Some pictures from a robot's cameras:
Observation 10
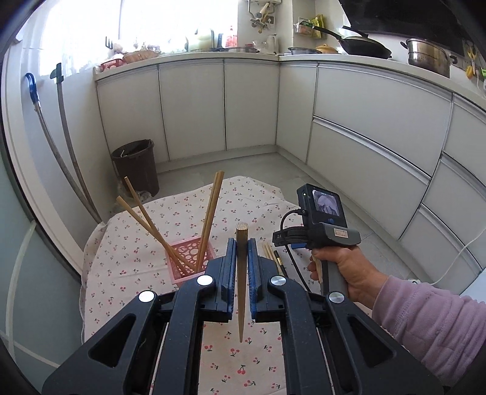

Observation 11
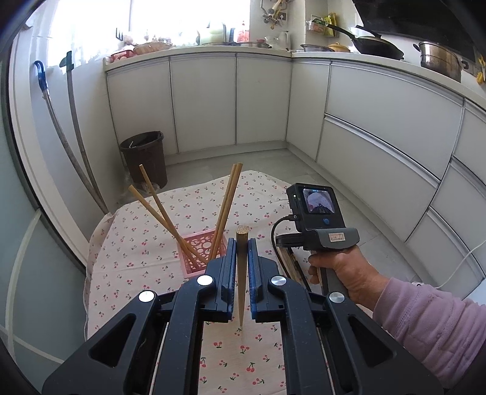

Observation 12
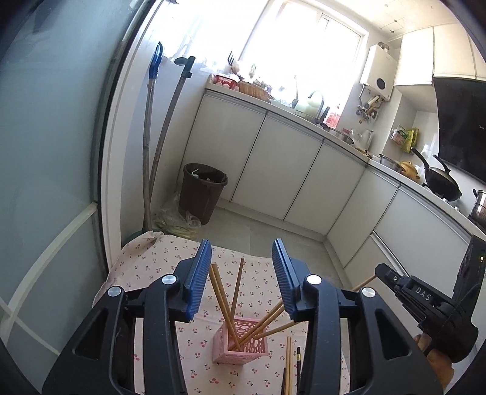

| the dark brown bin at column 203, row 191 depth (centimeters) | 94.1 |
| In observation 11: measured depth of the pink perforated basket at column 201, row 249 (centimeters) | 31.1 |
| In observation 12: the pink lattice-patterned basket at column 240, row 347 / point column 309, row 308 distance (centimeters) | 30.5 |
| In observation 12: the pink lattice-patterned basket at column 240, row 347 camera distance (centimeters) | 26.6 |
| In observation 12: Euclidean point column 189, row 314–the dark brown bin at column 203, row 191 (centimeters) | 89.8 |
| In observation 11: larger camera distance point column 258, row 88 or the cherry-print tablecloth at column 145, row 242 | point column 258, row 88 |
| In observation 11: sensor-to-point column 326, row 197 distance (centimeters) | 28.5 |
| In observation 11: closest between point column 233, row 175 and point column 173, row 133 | point column 233, row 175 |
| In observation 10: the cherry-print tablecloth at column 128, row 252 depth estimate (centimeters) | 37.6 |
